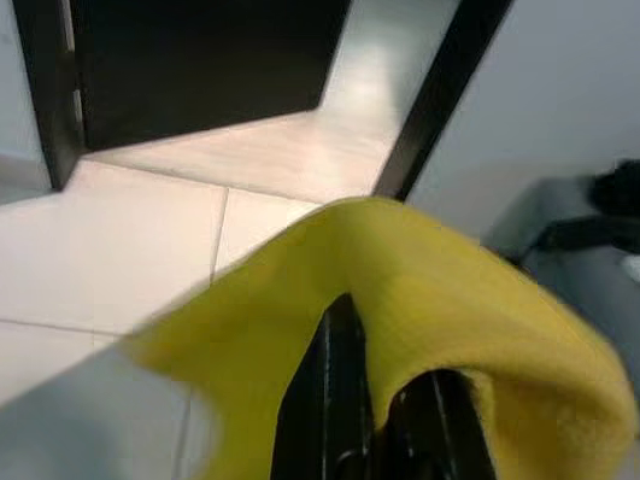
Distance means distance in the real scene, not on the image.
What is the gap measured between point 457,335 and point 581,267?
97.4 centimetres

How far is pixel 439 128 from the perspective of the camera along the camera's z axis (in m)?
1.00

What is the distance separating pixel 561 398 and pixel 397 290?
0.03 m

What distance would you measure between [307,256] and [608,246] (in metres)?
0.98

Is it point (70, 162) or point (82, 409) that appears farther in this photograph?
point (70, 162)

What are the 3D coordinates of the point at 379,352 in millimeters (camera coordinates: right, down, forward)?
(9, 17, 72)

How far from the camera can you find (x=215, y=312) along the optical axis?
0.14 metres

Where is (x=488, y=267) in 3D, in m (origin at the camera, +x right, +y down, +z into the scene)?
(0.039, 0.006, 0.112)

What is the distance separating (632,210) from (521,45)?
389 millimetres

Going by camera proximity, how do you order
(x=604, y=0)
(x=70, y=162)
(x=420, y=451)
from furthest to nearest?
(x=70, y=162)
(x=604, y=0)
(x=420, y=451)

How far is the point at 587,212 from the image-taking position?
3.244 ft

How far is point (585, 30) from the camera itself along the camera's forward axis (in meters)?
0.85

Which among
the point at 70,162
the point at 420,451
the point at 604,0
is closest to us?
the point at 420,451

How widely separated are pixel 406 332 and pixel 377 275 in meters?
0.02

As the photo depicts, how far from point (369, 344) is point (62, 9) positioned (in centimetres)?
115.5

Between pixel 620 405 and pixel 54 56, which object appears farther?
pixel 54 56

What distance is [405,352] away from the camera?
0.07 m

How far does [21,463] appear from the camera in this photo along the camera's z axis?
0.81 metres

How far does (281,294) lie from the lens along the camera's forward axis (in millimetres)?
132

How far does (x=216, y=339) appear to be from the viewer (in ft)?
0.47

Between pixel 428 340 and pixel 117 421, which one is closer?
pixel 428 340

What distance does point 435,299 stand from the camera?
0.08 metres

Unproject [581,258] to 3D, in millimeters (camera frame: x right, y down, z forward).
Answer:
(504, 36, 930)
